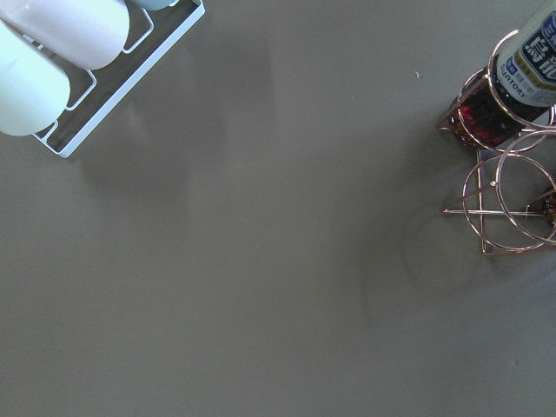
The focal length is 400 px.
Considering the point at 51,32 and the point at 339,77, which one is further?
the point at 339,77

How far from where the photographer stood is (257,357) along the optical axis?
387 mm

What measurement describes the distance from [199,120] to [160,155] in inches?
2.19

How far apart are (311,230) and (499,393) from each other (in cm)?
23.3

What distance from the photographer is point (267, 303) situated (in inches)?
15.59

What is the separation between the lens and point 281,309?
39.5 centimetres

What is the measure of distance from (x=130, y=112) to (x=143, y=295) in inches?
7.70

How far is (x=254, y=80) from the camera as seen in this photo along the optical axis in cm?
44.0

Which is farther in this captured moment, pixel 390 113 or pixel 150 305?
pixel 390 113

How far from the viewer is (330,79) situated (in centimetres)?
43.8

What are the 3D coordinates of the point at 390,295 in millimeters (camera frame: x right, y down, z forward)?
(109, 83, 395)

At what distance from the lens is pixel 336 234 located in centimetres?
40.7

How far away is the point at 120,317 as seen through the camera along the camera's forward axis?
397mm

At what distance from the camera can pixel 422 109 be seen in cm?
42.9

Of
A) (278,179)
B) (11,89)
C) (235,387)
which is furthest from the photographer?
(278,179)

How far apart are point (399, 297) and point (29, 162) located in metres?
0.41

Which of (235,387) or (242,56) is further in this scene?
(242,56)

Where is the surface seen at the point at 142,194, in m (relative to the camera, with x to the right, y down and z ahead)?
(-0.141, -0.017, 0.419)

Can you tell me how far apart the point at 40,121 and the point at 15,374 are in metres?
0.25

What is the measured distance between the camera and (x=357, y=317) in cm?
39.2

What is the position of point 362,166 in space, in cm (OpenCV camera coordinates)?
(8.7, -4.6, 41.9)

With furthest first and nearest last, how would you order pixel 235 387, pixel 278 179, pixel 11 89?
pixel 278 179 > pixel 235 387 > pixel 11 89

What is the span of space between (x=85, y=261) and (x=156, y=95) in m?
0.19
